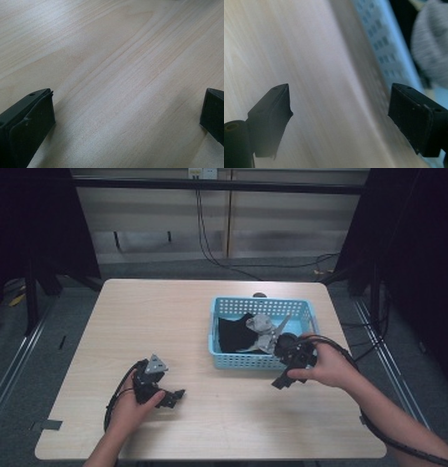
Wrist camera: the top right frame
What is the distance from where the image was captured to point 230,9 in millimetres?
177

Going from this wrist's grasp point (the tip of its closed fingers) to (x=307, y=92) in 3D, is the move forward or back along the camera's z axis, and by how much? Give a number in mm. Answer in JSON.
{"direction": "forward", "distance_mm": 76}

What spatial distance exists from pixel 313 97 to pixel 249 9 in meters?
0.133

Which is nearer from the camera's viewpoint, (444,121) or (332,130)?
(444,121)

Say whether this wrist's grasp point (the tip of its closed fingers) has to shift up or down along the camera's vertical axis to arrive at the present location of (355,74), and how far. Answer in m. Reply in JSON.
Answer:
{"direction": "up", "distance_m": 0.020}

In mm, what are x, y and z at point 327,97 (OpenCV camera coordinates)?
(-11, 17, 190)

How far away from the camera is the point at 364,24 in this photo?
172 millimetres

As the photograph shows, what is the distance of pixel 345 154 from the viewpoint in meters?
0.196

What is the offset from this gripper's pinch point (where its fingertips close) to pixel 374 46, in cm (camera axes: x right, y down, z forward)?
(4.1, -5.0, 5.9)

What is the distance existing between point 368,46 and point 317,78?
2.88 inches

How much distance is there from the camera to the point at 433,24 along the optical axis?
17.2 cm

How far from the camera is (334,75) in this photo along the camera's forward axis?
18.8 centimetres

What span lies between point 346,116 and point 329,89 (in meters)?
0.040

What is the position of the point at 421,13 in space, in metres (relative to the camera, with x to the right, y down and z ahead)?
(0.093, -0.077, 0.172)

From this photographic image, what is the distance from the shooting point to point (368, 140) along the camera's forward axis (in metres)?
0.195

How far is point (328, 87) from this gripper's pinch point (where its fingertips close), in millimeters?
77

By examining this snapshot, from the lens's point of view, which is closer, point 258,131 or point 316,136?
point 258,131

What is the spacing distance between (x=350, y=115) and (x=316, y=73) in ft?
0.222

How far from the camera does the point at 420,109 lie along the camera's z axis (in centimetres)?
7.5

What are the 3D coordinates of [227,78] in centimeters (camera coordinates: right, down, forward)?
(-13.9, -0.8, 18.4)

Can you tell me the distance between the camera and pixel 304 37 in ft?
0.601

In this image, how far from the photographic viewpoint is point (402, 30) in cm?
17.4

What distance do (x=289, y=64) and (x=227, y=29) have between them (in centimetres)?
8.9

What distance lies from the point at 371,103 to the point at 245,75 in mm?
162

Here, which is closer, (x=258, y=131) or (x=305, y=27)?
(x=258, y=131)
